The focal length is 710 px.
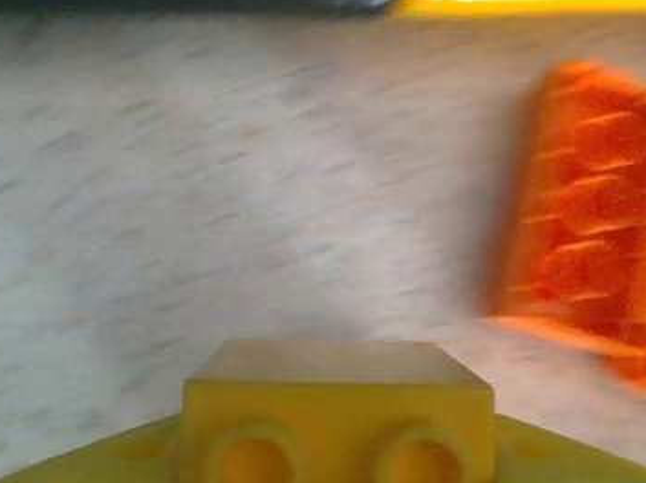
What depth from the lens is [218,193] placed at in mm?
168

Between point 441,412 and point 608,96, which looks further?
point 608,96

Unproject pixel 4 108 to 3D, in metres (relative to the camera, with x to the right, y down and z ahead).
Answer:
(-0.072, -0.030, 0.160)

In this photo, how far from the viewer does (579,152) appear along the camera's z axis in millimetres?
165

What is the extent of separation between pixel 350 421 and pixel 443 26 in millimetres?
138

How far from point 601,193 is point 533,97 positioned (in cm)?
3.3

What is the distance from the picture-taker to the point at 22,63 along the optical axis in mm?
162

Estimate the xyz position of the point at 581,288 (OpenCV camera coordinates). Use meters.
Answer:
(0.058, 0.010, 0.162)

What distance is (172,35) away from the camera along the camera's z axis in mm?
169

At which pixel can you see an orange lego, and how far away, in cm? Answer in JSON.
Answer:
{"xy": [339, 460], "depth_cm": 7.1}

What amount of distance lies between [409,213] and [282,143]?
1.40 inches

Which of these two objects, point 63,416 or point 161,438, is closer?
point 161,438

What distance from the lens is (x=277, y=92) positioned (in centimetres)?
17.3

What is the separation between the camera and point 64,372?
6.18 inches

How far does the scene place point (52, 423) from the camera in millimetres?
155

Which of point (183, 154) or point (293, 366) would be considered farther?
point (183, 154)

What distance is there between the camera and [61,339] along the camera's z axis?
0.157 metres

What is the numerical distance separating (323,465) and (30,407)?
0.105 metres
